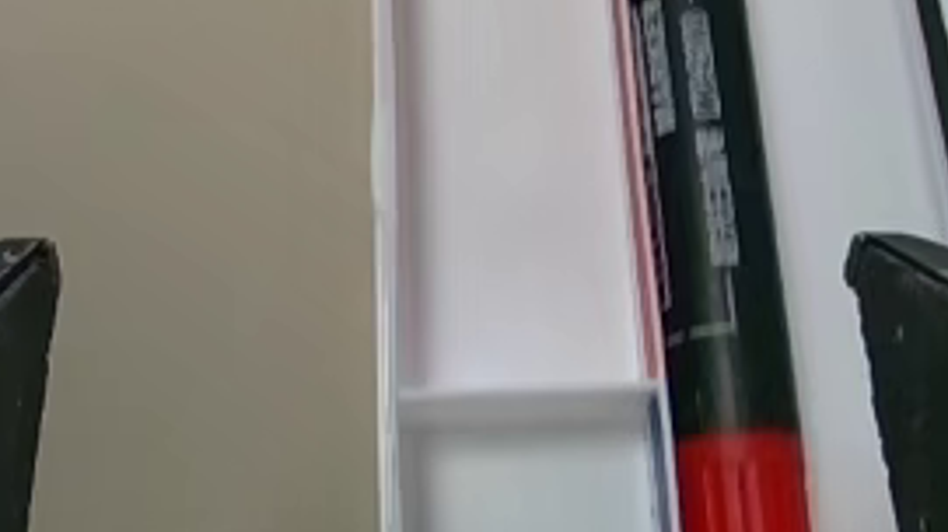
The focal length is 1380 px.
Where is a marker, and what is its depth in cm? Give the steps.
Pixel: (739, 463)
Opposite edges: (659, 284), (777, 272)
Span in the image = √((777 − 659)² + (284 − 272)²) = 119 px
Physical span ≈ 1.6 cm
Depth = focal length × physical span / span in the image = 1380 × 1.6 / 119 = 18.6 cm
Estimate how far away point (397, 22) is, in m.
0.229
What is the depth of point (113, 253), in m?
0.222
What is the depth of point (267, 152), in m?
0.226
